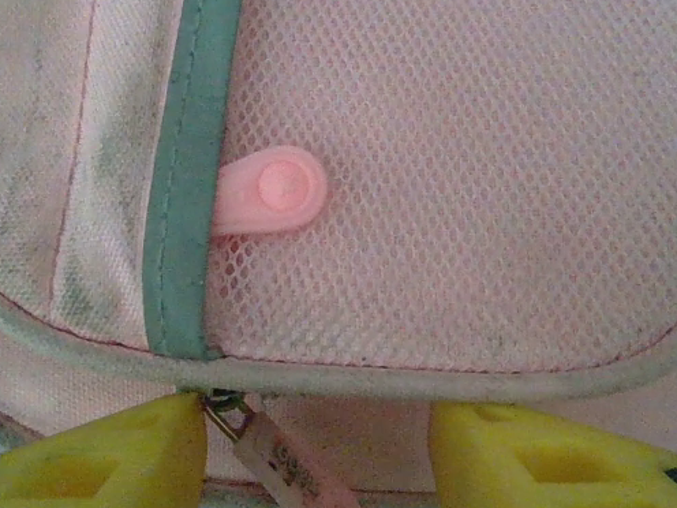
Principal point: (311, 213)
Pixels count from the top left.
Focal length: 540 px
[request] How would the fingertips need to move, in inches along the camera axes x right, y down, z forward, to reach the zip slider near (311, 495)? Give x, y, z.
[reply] [0.0, 0.6, 0.0]
